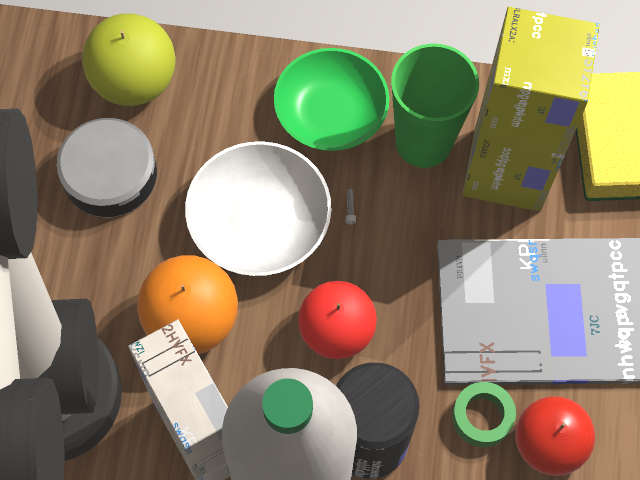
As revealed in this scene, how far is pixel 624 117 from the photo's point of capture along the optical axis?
1.139 meters

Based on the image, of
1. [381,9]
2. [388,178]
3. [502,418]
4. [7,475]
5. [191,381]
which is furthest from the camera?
[381,9]

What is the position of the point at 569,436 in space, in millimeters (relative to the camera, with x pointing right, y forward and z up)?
(197, 1010, -155)

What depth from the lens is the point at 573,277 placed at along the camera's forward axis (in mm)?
1110

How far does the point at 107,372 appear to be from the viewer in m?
1.050

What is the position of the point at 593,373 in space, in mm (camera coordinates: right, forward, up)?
(230, 1078, -112)

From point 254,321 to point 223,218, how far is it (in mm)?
99

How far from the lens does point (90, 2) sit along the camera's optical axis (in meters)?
2.113

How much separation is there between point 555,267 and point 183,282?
32.5 centimetres

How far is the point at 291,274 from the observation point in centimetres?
112.0

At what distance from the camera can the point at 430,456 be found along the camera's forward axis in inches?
41.79

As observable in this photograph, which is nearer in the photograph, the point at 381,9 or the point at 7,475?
the point at 7,475

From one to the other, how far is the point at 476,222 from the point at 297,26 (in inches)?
40.60

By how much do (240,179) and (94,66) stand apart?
0.531 feet

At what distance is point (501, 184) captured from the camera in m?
1.109

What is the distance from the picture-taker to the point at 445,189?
3.778 ft

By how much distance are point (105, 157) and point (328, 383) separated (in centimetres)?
38.1

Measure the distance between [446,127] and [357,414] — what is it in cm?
26.4

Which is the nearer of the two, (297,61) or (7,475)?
(7,475)

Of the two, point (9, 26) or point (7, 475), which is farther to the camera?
point (9, 26)

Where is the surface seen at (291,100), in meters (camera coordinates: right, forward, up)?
(-0.026, 1.173, 0.128)

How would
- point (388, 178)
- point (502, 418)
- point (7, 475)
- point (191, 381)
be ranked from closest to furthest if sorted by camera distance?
point (7, 475) < point (191, 381) < point (502, 418) < point (388, 178)

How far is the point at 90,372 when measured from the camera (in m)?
0.976
